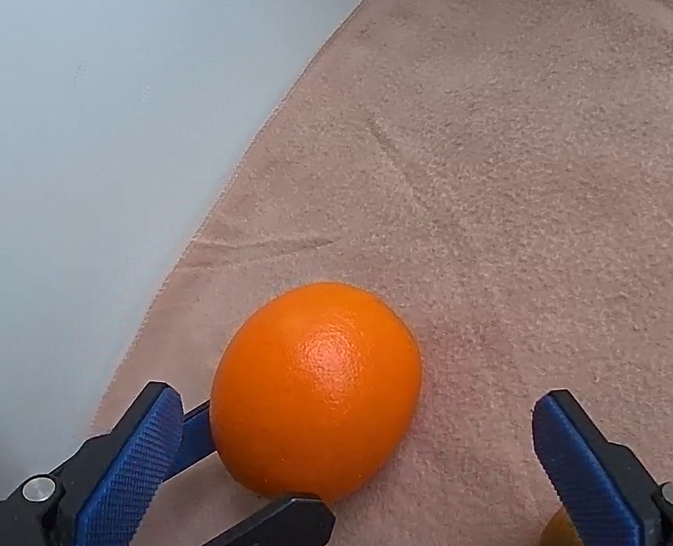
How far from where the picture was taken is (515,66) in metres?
0.19

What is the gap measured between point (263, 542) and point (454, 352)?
0.296ft

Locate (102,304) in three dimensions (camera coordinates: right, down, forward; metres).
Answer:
(-0.129, 0.018, 0.243)

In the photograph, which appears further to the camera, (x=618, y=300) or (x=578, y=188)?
(x=578, y=188)

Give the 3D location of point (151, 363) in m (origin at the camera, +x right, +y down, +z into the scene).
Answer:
(-0.105, 0.052, 0.255)

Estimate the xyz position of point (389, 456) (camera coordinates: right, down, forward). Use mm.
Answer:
(17, 59, 146)

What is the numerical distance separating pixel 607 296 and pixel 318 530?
0.11 m

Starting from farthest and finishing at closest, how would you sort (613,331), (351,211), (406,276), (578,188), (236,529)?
(351,211)
(406,276)
(578,188)
(613,331)
(236,529)

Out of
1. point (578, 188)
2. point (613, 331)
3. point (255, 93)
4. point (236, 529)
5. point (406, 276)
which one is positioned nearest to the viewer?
point (236, 529)

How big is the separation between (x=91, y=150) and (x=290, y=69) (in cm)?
12.5

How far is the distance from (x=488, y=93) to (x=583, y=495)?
6.62 inches

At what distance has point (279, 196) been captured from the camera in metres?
0.25

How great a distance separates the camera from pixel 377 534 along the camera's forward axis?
0.15m

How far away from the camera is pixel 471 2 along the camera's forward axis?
8.66 inches

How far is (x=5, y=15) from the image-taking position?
154 mm

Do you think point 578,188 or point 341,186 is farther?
point 341,186

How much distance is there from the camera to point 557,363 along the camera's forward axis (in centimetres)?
13.7

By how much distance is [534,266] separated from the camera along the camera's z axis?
0.504ft

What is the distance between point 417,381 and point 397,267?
55 millimetres

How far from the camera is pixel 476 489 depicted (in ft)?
0.45

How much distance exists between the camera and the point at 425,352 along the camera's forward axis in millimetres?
168

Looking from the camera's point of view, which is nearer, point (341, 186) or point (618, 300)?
point (618, 300)

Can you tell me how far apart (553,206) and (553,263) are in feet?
0.07
